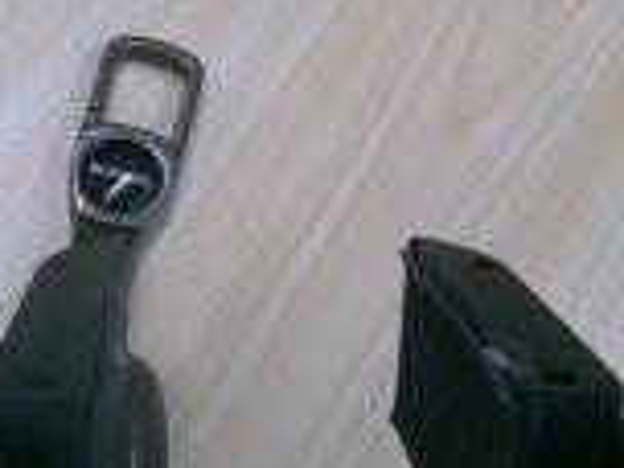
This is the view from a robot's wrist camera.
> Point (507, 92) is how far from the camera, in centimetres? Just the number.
21.0
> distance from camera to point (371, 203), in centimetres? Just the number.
19.2
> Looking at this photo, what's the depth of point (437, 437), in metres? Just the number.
0.097
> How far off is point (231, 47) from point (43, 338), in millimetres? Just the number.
124
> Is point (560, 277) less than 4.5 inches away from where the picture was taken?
Nope.
